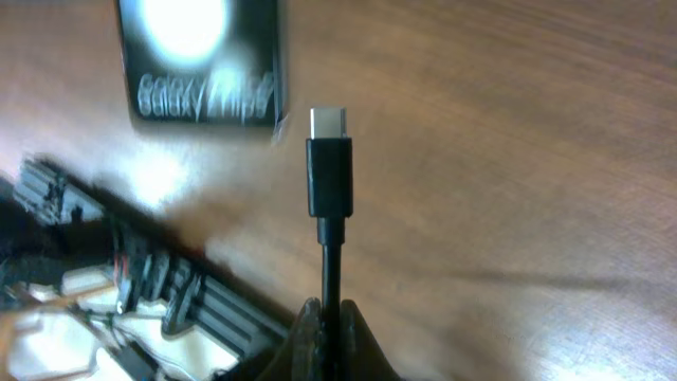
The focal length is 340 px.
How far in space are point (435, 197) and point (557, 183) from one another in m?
0.097

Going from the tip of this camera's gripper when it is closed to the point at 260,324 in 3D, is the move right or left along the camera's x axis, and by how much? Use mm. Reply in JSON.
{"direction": "left", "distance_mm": 78}

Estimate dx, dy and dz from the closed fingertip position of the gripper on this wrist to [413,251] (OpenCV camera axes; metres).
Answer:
(0.072, 0.022, 0.223)

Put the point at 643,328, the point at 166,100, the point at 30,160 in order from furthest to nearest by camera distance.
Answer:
the point at 30,160 → the point at 166,100 → the point at 643,328

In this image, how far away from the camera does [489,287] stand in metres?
0.296

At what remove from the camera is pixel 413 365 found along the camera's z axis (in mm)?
320

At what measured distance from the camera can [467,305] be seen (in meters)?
0.302

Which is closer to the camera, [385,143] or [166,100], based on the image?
[385,143]

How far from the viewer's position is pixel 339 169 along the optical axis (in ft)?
0.280

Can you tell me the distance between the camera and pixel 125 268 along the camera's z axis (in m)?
0.390

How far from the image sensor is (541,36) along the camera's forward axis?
0.279 metres

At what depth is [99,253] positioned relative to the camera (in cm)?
38.0

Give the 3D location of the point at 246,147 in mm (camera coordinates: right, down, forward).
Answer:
(-97, -46, 379)

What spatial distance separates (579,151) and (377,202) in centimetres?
17.0

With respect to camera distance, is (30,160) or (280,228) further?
(30,160)

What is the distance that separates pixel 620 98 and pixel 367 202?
0.217 m

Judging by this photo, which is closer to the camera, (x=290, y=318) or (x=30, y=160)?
(x=290, y=318)

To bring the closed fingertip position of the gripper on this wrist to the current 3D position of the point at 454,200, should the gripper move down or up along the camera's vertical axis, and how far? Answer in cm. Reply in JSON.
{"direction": "up", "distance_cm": 2.5}

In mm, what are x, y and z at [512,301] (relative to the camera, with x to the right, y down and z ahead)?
(150, 95, 289)

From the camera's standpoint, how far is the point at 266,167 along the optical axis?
371 millimetres

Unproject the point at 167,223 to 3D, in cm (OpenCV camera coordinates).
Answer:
(-20.7, 4.2, 42.1)

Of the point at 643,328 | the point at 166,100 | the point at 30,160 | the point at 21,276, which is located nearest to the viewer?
the point at 643,328

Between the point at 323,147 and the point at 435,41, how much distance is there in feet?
0.891

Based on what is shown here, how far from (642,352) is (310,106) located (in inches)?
13.60

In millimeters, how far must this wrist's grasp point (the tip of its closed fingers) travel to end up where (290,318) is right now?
291

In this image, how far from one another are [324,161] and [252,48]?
1.103 feet

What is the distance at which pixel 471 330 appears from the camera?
0.989 ft
